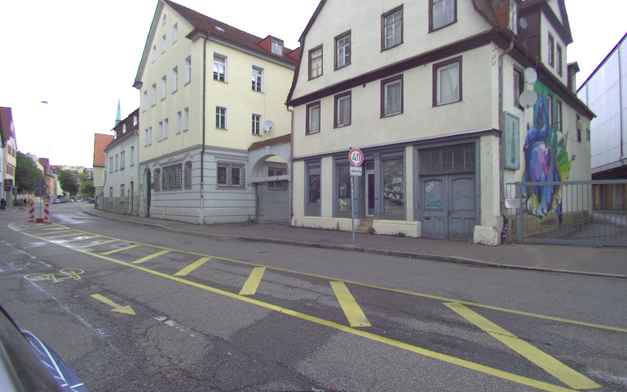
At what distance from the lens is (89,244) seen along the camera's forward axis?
11.2 meters

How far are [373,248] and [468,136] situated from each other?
4940 mm

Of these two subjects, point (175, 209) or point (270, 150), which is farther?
point (175, 209)

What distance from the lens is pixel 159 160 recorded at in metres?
23.9

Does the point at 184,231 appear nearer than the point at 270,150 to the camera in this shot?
Yes

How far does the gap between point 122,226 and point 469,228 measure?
61.4ft

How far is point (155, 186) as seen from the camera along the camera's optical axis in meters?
24.6

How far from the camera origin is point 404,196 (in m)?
13.0

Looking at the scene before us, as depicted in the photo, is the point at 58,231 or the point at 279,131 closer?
the point at 58,231

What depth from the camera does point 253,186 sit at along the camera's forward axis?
21.0 meters

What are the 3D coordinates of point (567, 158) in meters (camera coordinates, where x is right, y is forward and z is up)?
(13.20, 16.60, 1.78)

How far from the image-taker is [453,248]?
32.3 feet

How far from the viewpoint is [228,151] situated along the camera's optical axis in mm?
20142

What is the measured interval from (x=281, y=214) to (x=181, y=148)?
7.79 m

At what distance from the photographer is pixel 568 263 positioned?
7708 millimetres

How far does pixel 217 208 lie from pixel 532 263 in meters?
16.1

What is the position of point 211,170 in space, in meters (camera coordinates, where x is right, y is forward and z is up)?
(-5.82, 19.50, 1.43)

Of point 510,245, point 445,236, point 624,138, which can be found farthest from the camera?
point 624,138

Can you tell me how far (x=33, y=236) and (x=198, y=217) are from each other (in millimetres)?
7285

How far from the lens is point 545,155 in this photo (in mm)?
14074

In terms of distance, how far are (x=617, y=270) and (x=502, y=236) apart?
3513 mm

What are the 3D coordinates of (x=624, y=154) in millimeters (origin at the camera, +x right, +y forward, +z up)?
(29679, 30610, 3695)

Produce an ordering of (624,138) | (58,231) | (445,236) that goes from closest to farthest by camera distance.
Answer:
(445,236) → (58,231) → (624,138)
